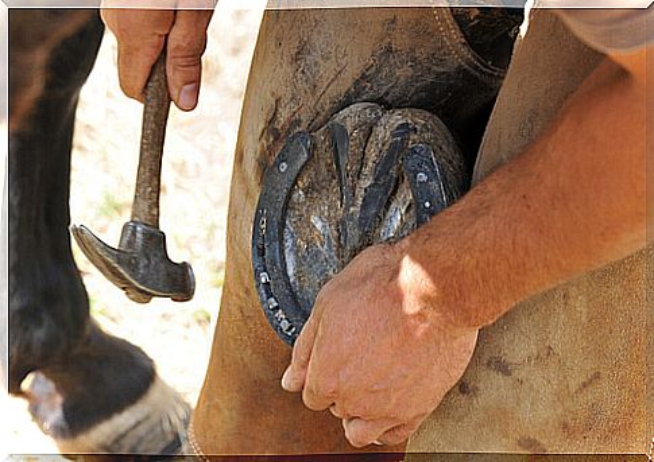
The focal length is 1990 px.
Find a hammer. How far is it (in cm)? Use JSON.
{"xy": [143, 228], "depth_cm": 176.0}
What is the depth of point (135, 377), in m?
2.305
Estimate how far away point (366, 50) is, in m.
1.669
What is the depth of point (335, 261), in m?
1.635
